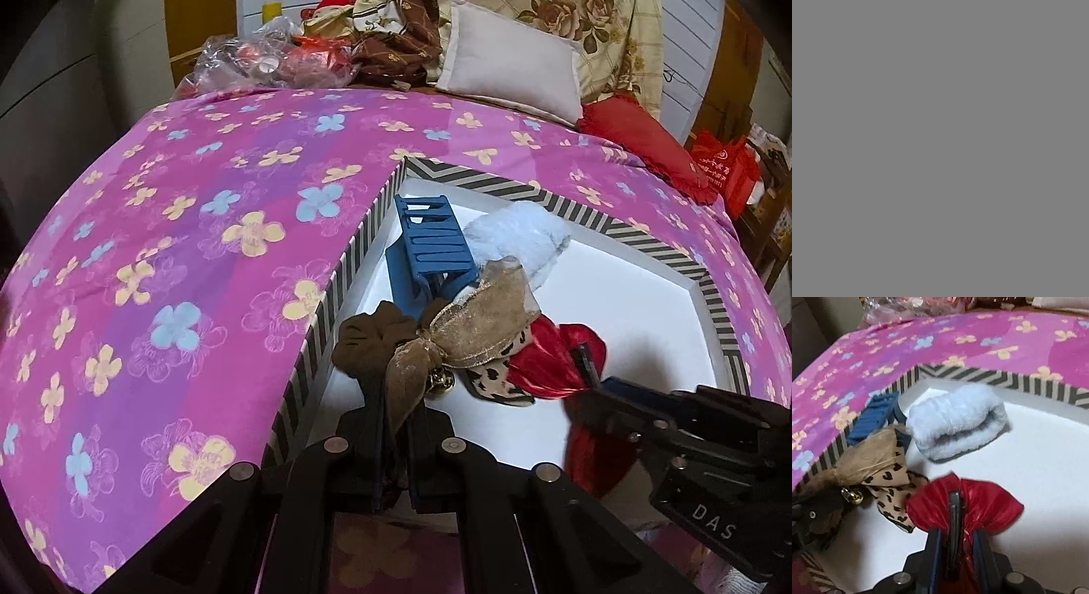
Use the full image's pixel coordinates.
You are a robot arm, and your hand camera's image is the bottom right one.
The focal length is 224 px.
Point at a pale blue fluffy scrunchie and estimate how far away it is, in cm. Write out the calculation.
Location: (957, 421)
Opposite edges: (912, 438), (1004, 405)
Size in pixels = √((1004 − 912)² + (438 − 405)²) = 98 px
Real size ≈ 7.7 cm
Depth = focal length × real size ÷ size in pixels = 224 × 7.7 ÷ 98 = 17.6 cm
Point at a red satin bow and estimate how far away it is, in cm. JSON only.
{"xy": [967, 500], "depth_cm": 13.7}
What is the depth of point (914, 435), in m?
0.17
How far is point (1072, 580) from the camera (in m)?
0.11
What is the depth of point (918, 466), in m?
0.19
